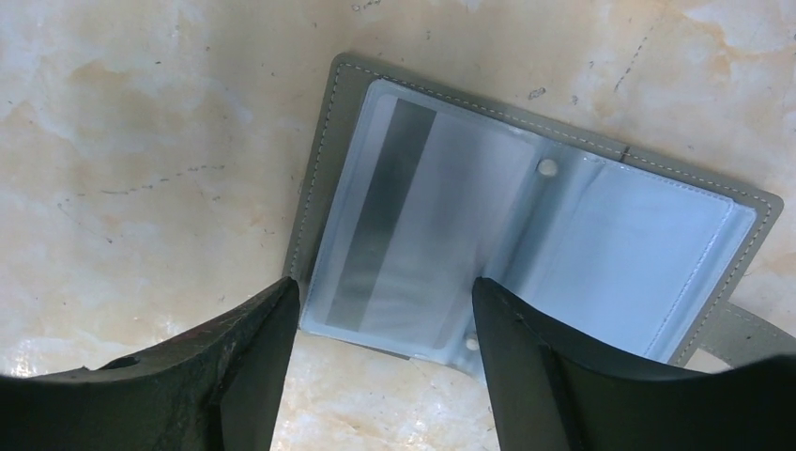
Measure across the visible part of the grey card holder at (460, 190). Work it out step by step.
True size ~ 16.9 cm
Edges: (303, 186), (726, 300)
Apparent size = sqrt((726 - 303)**2 + (300 - 186)**2) = 438 px
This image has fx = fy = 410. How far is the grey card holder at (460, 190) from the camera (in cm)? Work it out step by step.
Distance = focal length * true size / apparent size = 410 * 16.9 / 438 = 15.8 cm
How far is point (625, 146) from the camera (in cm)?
14.0
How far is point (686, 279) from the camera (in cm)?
15.4
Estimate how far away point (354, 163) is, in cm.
14.4
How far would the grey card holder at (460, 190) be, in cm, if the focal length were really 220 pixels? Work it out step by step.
Distance = focal length * true size / apparent size = 220 * 16.9 / 438 = 8.5 cm
